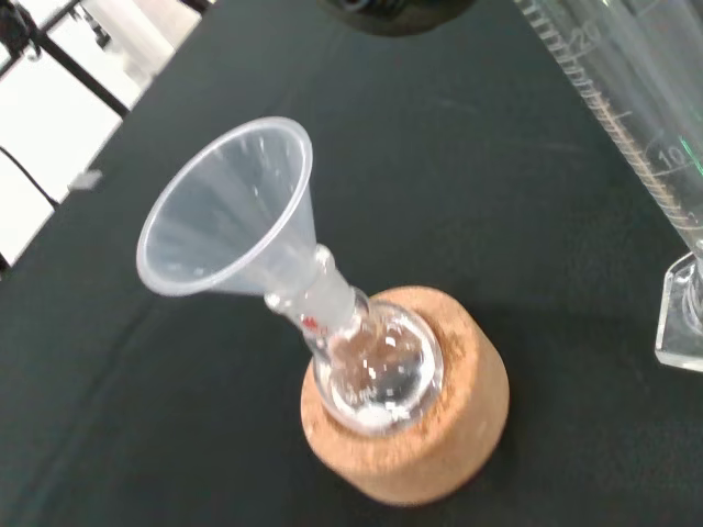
- I need to know: is the spot at x=591, y=497 nearer the camera than the spot at x=70, y=472 is?
= Yes
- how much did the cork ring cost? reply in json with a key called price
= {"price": "can't tell from the photo"}
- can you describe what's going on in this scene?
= a small round glass flask sits tilted in a cork ring on a dark surface, with a translucent plastic funnel in its neck. part of a clear graduated cylinder shows at the right, and there's a bright white area at the top left.
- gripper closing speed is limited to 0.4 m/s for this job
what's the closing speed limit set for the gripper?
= 0.4 m/s
- Camera-to-flask bulb at x=375, y=368 range in millimeters?
= 245
- Next, the distance between the flask bulb at x=375, y=368 and the funnel at x=232, y=215. In millimeters, please.
= 75
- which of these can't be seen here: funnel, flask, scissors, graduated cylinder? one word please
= scissors
